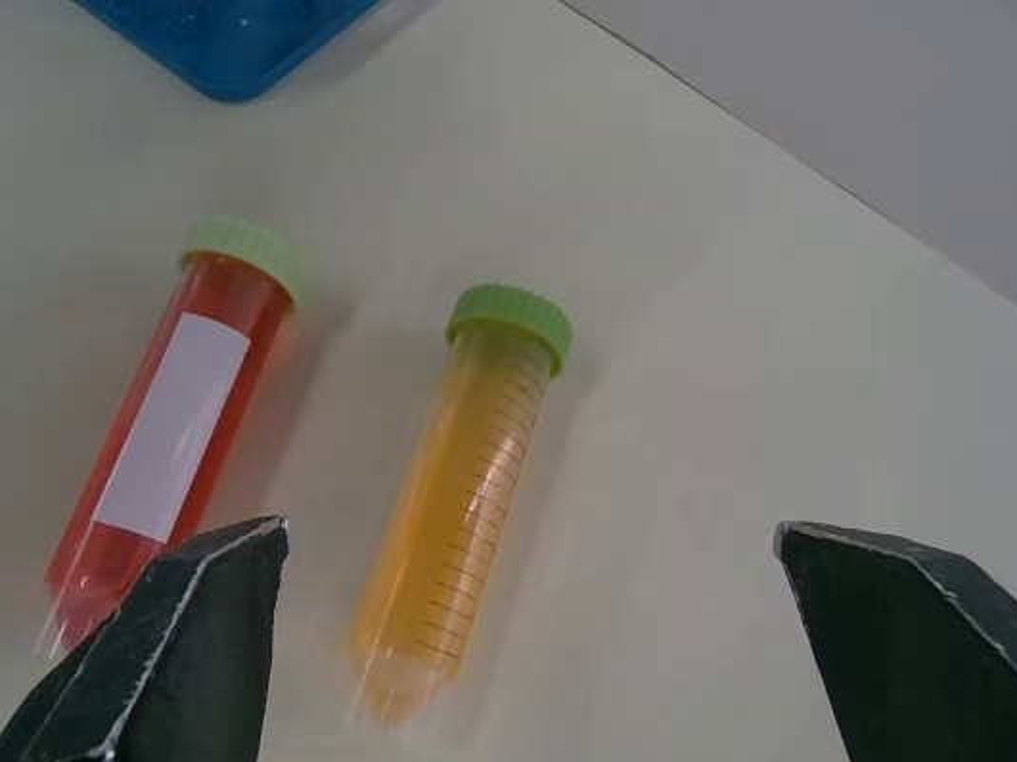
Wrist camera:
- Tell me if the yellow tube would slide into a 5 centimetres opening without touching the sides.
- Yes.
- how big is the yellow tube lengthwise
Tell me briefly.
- Around 11.4 centimetres long.
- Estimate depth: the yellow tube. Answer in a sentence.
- The yellow tube sits about 18.4 centimetres away.
